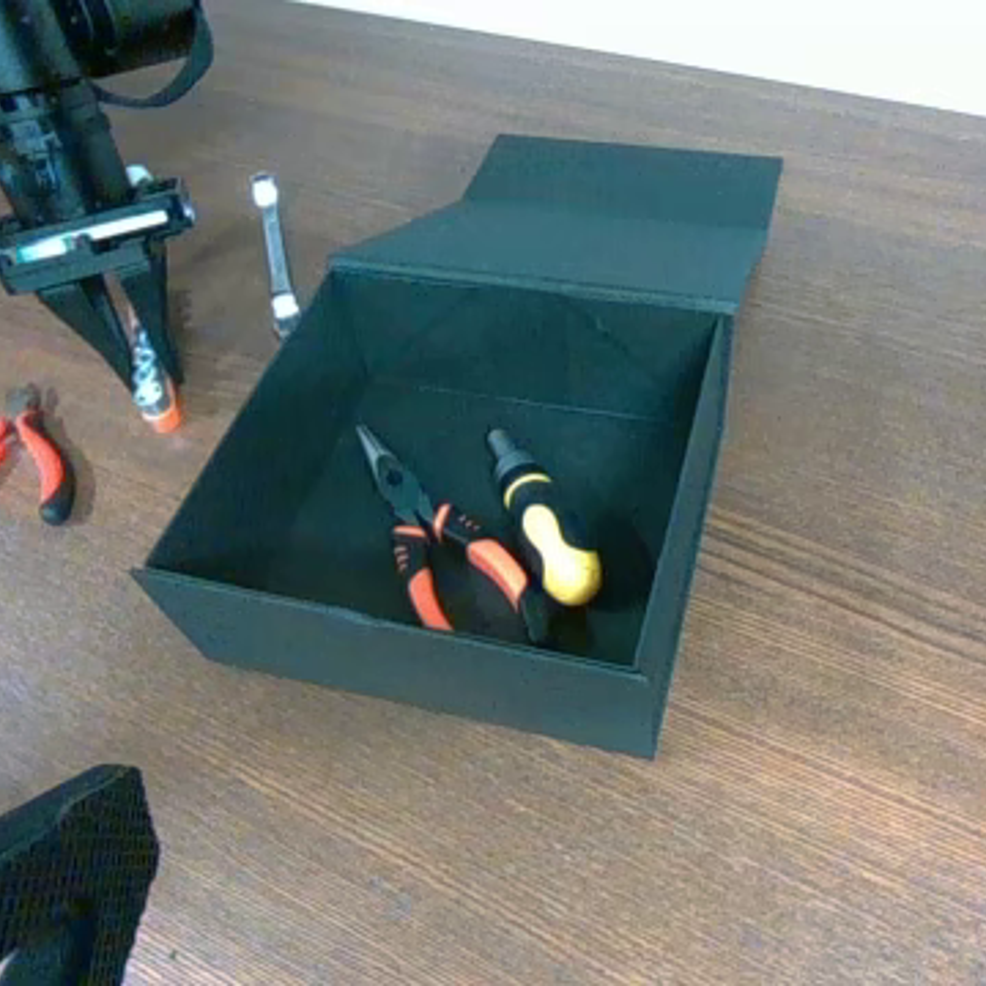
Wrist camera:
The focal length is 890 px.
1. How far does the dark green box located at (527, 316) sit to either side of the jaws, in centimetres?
Left: 2.7 centimetres
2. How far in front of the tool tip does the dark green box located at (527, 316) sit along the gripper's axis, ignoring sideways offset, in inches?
13.9 inches
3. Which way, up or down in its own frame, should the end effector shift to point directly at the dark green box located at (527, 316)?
Down
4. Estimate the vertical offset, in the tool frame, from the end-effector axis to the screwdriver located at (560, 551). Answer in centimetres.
Down: 11.5 centimetres
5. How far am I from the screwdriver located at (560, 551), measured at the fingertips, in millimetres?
294 millimetres
